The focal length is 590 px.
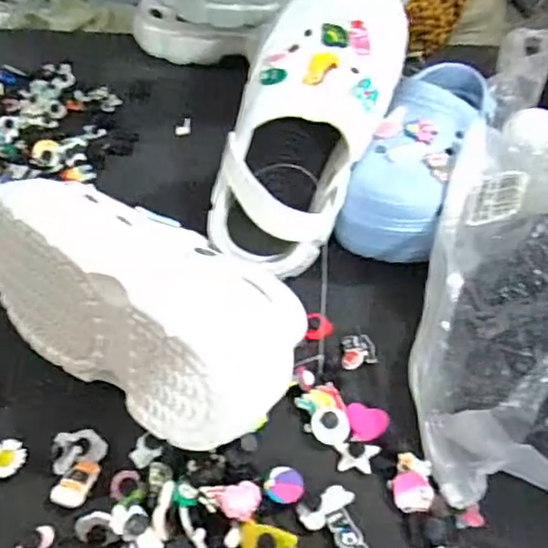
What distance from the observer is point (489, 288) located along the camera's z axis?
390mm

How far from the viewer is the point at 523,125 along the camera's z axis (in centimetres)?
55.2

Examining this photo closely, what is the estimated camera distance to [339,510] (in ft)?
1.164

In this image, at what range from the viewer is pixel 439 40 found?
31.74 inches

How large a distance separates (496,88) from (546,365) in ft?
1.560

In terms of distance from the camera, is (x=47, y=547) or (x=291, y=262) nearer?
(x=47, y=547)

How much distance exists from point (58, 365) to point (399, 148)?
32.0cm

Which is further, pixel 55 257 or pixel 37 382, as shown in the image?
pixel 37 382

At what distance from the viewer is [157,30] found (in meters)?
0.769

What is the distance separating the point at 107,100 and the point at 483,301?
519mm

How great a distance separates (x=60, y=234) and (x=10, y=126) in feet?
1.161

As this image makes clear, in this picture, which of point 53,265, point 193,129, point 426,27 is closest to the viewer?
point 53,265

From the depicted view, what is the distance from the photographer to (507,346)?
0.343 meters

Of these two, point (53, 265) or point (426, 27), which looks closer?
point (53, 265)

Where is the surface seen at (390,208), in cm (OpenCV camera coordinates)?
(9.4, -5.3, 47.7)

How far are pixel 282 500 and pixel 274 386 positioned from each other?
0.067 metres

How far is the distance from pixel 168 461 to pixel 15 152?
393 millimetres

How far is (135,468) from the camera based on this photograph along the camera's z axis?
0.374m

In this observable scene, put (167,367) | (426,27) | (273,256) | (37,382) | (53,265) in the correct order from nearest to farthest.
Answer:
1. (167,367)
2. (53,265)
3. (37,382)
4. (273,256)
5. (426,27)

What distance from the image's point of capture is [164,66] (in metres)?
0.829

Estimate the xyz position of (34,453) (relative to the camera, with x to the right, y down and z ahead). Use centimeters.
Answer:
(-15.2, 11.4, 37.5)

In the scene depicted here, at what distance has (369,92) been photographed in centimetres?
42.6

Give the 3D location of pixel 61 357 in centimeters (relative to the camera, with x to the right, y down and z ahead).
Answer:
(-14.7, 5.8, 40.9)
